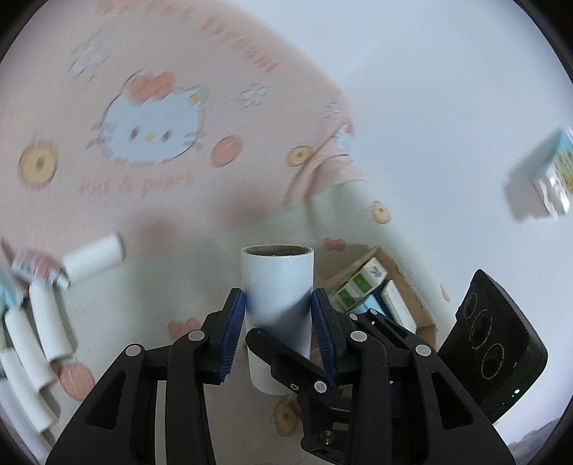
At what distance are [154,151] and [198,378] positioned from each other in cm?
35.1

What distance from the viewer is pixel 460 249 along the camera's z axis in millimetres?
479

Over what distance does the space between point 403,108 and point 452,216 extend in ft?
1.160

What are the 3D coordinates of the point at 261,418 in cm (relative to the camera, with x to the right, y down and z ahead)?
(-3.5, 28.3, 25.6)

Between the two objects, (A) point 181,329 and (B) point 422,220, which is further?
(B) point 422,220

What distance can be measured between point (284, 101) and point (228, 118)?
0.445 feet

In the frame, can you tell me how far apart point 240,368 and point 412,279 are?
1.324 ft

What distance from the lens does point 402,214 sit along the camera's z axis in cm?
50.2

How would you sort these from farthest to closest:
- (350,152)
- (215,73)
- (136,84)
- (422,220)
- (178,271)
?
(350,152), (422,220), (178,271), (215,73), (136,84)

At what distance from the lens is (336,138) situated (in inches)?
21.31

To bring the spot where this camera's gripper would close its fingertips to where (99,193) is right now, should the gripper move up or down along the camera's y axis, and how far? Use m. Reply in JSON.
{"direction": "up", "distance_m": 0.103}

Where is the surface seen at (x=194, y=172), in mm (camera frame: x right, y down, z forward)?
(-167, -125, 381)

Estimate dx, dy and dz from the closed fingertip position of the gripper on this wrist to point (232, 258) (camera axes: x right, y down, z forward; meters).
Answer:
(-0.104, 0.008, 0.313)

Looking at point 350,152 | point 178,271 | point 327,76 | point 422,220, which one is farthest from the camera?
point 350,152

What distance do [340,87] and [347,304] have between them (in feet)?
1.869

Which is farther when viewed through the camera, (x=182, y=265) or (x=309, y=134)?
(x=309, y=134)

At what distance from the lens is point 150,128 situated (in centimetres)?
26.3

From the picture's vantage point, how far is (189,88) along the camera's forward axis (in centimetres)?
26.3

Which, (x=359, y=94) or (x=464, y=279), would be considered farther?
(x=359, y=94)

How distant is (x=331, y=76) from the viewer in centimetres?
45.5

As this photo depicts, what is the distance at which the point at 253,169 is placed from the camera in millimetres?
486

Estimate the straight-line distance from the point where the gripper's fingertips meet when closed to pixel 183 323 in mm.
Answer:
248

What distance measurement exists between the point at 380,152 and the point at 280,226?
375 millimetres

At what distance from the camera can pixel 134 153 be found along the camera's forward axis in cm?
26.6

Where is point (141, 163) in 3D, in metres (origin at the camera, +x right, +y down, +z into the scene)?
(-0.228, -0.120, 0.284)

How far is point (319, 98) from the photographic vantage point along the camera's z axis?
46.2 cm

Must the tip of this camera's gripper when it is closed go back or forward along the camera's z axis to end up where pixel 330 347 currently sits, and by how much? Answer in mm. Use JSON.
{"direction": "back", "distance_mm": 53}
